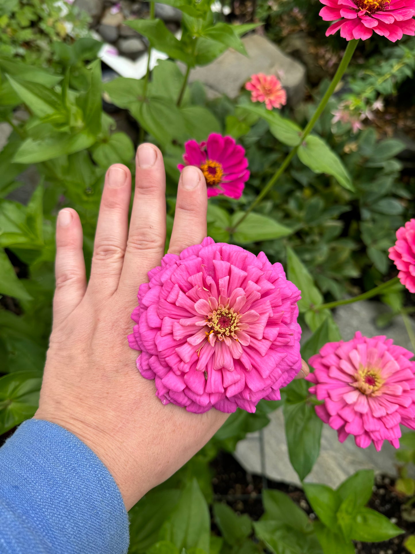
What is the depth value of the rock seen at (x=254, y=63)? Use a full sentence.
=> From the viewpoint of this photo, the rock seen at (x=254, y=63) is 74.4 centimeters away.
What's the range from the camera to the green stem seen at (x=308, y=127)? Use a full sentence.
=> The green stem seen at (x=308, y=127) is at a depth of 36.0 centimeters.
